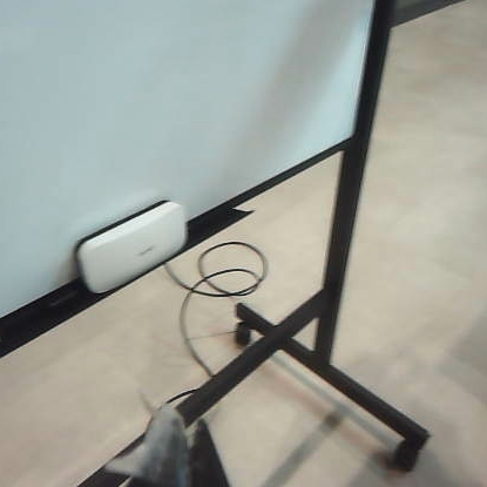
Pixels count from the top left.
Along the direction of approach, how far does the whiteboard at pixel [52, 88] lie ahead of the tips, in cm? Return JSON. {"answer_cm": 38.5}
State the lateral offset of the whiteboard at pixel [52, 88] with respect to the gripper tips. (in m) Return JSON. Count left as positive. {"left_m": 0.151}
